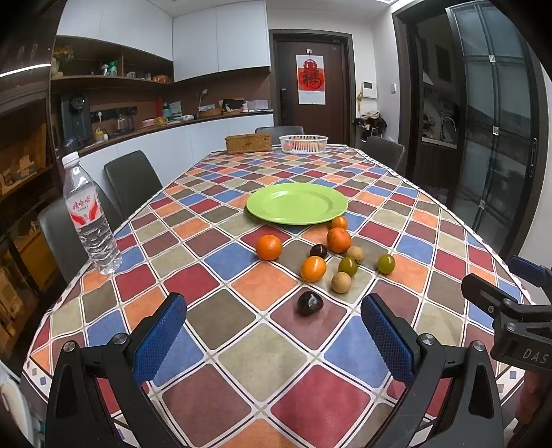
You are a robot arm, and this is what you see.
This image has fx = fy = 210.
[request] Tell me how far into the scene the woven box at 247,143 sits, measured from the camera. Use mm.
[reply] 1077
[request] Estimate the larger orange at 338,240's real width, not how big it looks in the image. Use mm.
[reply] 38
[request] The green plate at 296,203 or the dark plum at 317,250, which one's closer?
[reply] dark plum
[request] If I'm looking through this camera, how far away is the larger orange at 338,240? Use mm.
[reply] 307
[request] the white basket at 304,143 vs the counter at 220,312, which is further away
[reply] white basket
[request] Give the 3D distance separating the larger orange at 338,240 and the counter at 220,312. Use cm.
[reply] 19
